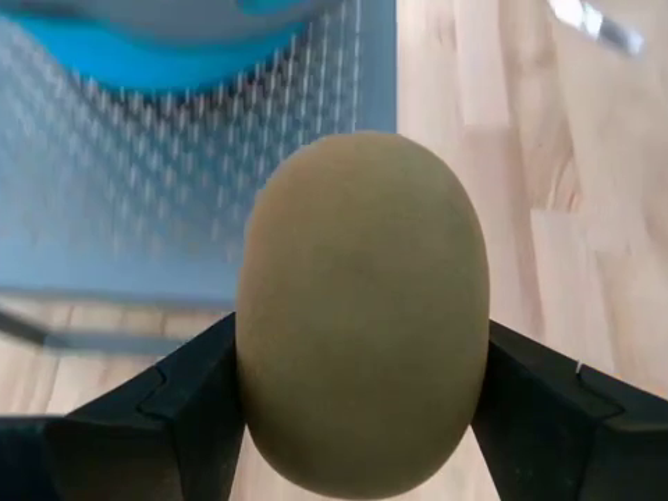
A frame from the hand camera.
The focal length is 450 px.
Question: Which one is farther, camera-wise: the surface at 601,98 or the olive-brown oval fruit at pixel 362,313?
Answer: That's the surface at 601,98.

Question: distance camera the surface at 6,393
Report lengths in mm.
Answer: It's 296 mm away.

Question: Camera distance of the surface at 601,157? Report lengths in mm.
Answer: Around 388 mm.

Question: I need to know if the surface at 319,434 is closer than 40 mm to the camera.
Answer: no

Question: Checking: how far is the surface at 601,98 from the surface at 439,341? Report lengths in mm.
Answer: About 431 mm.

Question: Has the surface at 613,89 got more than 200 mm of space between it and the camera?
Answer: yes

